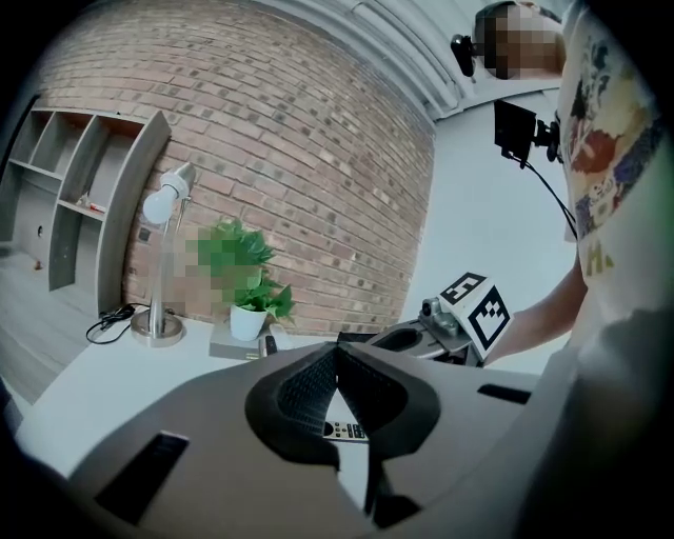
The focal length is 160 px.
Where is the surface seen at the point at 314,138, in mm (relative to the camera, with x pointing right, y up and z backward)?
(-90, 535, -552)

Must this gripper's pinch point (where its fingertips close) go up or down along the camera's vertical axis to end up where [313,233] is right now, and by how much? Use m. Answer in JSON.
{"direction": "up", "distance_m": 0.188}

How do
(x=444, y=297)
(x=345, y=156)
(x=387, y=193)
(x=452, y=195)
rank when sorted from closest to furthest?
(x=444, y=297) → (x=345, y=156) → (x=387, y=193) → (x=452, y=195)

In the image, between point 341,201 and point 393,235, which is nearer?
point 341,201

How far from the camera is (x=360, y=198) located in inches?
28.07

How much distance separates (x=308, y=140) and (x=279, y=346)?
0.753 metres

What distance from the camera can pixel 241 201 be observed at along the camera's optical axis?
1.522 feet

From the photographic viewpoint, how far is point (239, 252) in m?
0.364

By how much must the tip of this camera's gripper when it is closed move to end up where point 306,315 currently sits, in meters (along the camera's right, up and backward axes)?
(-0.131, -0.151, -0.540)

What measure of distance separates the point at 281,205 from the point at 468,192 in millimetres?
1141

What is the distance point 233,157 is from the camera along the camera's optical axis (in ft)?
1.375

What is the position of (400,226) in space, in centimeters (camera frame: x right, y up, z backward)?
(38.4, 24.0, -89.2)

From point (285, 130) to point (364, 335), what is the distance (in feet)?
3.014

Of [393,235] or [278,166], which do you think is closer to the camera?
[278,166]

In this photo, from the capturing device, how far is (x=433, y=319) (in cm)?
17.8

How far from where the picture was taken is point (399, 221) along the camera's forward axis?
88.0 cm

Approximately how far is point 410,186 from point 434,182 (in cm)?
34.4

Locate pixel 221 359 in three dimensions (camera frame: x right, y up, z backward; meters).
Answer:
(-0.292, -0.237, -0.322)

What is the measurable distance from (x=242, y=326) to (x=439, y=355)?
425 mm

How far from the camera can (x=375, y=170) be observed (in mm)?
738

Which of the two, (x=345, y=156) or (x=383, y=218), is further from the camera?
(x=383, y=218)

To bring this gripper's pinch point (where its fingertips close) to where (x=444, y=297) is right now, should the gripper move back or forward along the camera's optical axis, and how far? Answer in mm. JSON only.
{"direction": "forward", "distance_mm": 68}

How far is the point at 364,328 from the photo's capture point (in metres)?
0.851

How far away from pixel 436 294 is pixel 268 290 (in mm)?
936

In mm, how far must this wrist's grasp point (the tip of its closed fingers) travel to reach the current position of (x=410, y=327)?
138

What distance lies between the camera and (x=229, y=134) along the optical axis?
0.391 meters

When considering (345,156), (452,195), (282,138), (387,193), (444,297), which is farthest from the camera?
(452,195)
